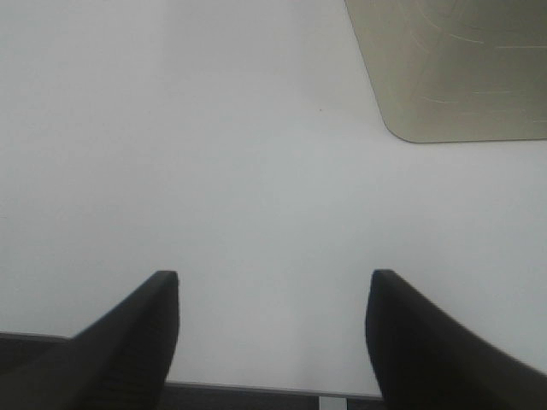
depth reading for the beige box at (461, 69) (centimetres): 34.5
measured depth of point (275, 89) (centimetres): 45.9
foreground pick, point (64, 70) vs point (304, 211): point (304, 211)
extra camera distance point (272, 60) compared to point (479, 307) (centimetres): 14.2
